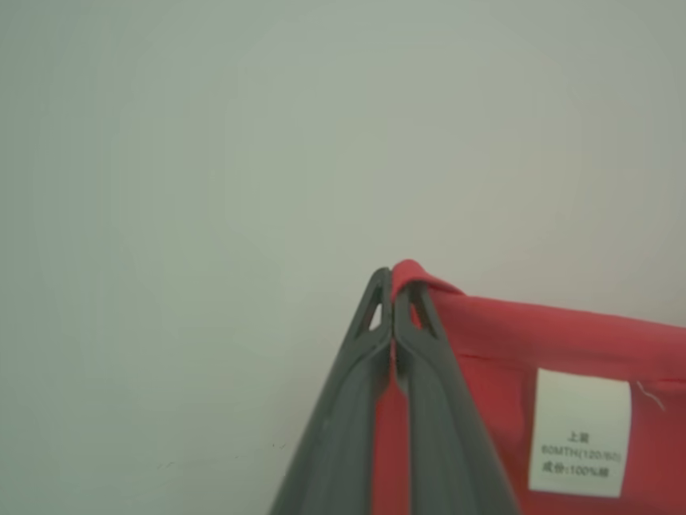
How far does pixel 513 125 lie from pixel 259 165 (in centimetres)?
16.6

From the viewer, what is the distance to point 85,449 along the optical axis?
216 millimetres

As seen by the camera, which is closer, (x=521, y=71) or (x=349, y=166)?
(x=349, y=166)

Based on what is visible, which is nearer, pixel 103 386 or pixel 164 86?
pixel 103 386

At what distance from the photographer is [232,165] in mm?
211

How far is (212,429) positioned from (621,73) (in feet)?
1.279

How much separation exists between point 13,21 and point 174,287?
218 millimetres

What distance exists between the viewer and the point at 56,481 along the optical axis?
216mm

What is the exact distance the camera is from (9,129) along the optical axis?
261 millimetres

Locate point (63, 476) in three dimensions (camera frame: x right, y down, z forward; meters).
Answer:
(-0.152, 0.119, 0.216)

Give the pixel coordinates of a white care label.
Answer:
(579, 432)

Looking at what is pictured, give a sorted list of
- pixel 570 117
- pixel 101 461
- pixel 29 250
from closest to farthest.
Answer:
pixel 29 250 < pixel 101 461 < pixel 570 117

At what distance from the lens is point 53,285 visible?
0.652 feet

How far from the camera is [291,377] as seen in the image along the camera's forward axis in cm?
23.0

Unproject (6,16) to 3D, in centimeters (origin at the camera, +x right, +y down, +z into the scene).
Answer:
(-21.8, -15.6, 26.4)

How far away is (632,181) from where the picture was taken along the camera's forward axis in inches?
13.20

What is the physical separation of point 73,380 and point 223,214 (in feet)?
0.377

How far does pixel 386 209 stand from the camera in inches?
8.75
